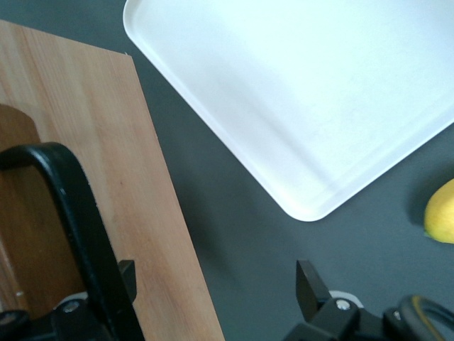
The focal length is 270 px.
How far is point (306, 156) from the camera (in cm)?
32.4
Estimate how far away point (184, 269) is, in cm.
20.8
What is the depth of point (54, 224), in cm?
13.0
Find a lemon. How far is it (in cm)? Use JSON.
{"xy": [438, 216], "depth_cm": 25.9}
